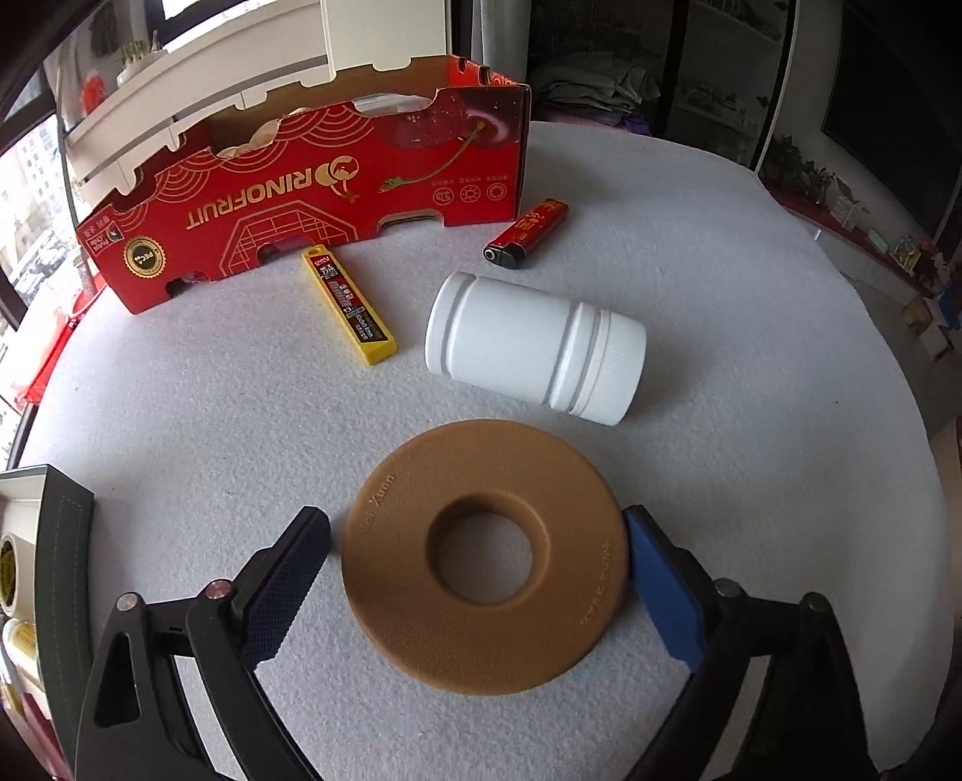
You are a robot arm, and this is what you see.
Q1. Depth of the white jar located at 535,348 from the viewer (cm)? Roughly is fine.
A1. 10 cm

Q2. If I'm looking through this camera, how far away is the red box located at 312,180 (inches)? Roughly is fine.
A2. 6 in

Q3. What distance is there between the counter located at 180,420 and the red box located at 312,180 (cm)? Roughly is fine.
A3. 14 cm

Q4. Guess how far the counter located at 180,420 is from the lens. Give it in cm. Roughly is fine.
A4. 13 cm

